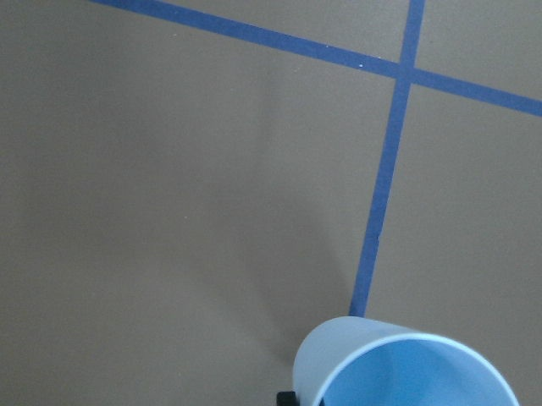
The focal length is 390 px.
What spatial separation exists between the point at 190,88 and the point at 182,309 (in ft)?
0.42

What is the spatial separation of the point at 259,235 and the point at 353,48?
127 millimetres

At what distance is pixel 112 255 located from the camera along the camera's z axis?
8.76 inches

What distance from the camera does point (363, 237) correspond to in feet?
0.79

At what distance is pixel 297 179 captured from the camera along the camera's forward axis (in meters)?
0.23

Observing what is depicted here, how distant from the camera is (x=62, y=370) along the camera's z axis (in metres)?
0.22

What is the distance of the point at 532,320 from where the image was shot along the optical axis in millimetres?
253

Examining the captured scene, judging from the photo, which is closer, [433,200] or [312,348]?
[312,348]

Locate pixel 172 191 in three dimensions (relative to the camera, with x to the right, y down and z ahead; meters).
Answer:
(-0.057, -0.008, 0.227)

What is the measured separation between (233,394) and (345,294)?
88mm

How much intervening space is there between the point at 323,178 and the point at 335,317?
0.08m

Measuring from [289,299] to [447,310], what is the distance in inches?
3.98

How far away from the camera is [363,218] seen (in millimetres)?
240

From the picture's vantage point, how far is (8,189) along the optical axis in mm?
216

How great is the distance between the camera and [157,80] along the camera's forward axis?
226mm

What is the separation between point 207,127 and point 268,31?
68mm

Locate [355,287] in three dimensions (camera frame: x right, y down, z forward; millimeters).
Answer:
(51, 50, 239)

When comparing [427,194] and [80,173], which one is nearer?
[80,173]

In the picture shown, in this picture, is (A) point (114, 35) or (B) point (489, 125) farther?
(B) point (489, 125)

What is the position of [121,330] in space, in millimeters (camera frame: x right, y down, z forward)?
(-85, 71, 223)

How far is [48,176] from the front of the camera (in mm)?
219
